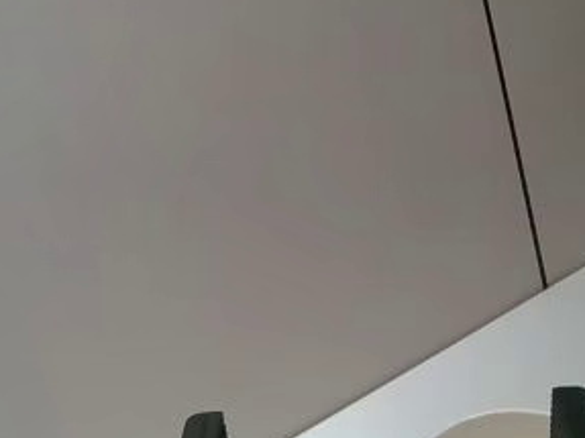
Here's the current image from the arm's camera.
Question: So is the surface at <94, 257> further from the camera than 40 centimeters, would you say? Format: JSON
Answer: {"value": true}

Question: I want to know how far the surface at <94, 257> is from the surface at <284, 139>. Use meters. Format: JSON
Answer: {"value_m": 0.132}

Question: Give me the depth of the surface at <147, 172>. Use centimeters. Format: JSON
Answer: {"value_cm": 47.0}

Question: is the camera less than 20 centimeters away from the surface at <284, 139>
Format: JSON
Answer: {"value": false}

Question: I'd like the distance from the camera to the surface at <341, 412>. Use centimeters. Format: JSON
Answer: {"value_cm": 56.6}

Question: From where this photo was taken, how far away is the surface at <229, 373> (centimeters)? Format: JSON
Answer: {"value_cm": 52.8}

